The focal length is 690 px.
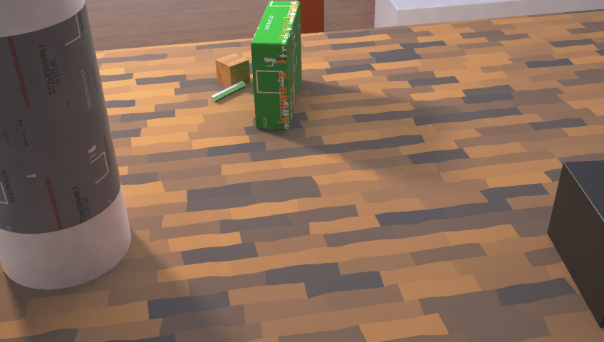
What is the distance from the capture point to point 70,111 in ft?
1.118

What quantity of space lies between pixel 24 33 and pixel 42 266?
0.134 meters

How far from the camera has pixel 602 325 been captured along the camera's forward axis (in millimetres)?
355

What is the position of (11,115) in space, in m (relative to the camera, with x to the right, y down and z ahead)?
(-0.138, -0.027, 0.326)

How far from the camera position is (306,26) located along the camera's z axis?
231.6 cm

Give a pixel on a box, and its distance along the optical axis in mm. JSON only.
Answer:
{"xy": [277, 65], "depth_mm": 503}

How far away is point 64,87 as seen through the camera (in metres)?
0.333

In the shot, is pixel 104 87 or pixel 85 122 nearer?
pixel 85 122

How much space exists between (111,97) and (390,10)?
1465 mm

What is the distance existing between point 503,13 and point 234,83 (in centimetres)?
152.0

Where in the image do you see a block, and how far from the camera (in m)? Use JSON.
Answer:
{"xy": [232, 70], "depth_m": 0.586}

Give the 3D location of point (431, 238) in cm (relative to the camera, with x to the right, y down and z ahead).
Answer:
(7.9, 4.1, 42.0)

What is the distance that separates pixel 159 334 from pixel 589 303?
22.8cm

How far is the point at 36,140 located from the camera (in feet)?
1.104

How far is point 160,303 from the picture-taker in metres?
0.376

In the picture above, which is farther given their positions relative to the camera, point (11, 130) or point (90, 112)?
point (90, 112)

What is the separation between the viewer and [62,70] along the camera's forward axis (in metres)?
0.329

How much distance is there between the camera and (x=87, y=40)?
34.3 centimetres
